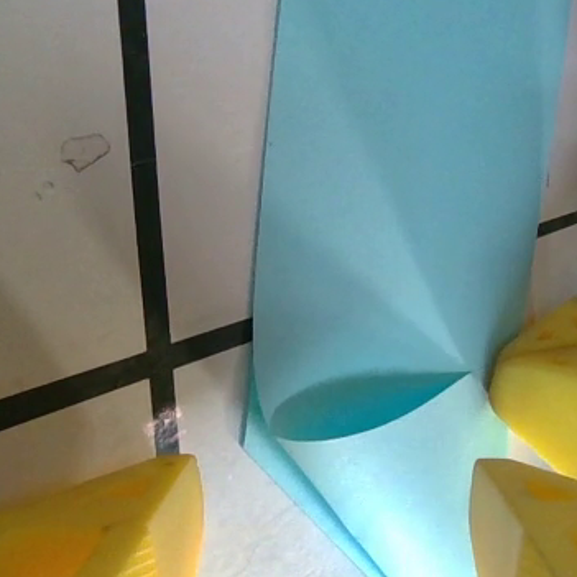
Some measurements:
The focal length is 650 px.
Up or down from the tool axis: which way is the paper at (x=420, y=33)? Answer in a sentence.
For pointing at the paper at (x=420, y=33), the required vertical shift in the gripper frame is up.

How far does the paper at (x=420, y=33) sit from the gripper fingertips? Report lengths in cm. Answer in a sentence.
The separation between the fingertips and the paper at (x=420, y=33) measures 8.5 cm.

